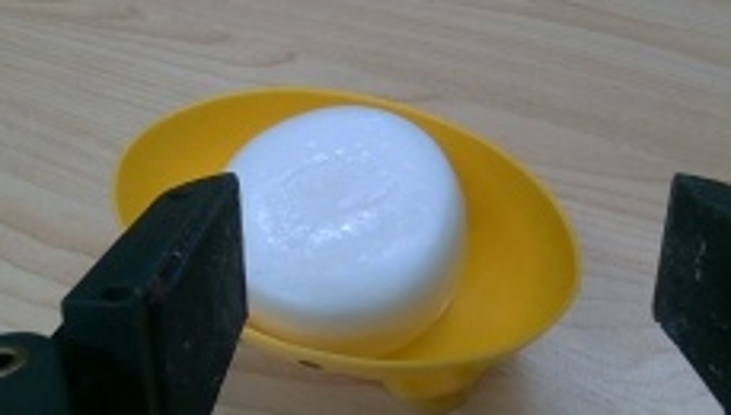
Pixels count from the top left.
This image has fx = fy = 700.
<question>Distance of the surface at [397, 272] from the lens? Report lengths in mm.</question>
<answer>Around 161 mm.</answer>
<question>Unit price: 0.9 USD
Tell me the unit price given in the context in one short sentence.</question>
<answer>The unit price is 0.9 USD.</answer>
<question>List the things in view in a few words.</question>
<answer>White soap-like object, yellow dish, wood-grain surface, black gripper jaws</answer>
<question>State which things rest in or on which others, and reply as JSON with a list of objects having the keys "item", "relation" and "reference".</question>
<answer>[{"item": "white rounded object", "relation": "in", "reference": "yellow dish"}, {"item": "yellow dish", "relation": "on", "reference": "wood-grain surface"}]</answer>
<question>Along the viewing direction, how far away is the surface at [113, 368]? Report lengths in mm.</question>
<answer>It's 70 mm away.</answer>
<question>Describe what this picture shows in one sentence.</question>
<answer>A smooth white rounded object, which looks like a bar of soap, sits in a yellow oval dish on a light wood-grain surface, with dark gripper jaws on either side.</answer>
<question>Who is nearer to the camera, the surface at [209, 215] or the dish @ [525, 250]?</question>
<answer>That would be the surface at [209, 215].</answer>
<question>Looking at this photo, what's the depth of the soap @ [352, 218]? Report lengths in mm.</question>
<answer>I'd estimate 169 mm.</answer>
